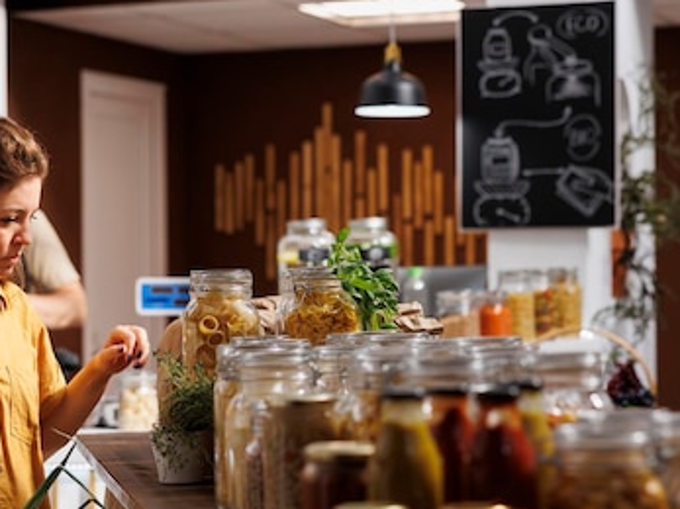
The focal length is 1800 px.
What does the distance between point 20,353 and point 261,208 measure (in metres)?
8.02

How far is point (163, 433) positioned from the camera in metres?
2.59

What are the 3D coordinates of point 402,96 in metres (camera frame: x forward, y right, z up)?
(7.19, 0.25, 0.63)

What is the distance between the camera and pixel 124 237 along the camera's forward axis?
34.9ft

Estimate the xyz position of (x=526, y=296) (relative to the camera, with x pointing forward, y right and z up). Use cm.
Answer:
(635, 65, -15)

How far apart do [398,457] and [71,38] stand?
27.8ft

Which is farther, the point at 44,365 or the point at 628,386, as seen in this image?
the point at 628,386

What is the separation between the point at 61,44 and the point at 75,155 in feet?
2.02

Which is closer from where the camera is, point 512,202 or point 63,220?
point 512,202

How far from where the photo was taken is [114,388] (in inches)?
264

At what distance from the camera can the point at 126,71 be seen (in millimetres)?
10609

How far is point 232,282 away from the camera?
9.01ft

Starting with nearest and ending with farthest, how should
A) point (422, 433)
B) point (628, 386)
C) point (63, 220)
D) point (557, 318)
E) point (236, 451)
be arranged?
1. point (422, 433)
2. point (236, 451)
3. point (628, 386)
4. point (557, 318)
5. point (63, 220)

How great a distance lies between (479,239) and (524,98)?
135 inches

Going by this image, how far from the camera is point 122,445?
3200mm

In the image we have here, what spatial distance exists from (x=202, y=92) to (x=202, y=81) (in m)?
0.07

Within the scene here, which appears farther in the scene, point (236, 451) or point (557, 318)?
point (557, 318)

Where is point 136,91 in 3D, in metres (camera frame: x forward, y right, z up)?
(10.74, -1.22, 0.98)

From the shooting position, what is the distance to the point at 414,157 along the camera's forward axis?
10.8 metres

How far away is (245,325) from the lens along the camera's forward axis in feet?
8.94

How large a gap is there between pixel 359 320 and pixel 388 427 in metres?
1.09

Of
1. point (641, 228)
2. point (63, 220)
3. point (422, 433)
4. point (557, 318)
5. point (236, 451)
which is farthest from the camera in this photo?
point (63, 220)

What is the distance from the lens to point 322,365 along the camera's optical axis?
2.21 meters
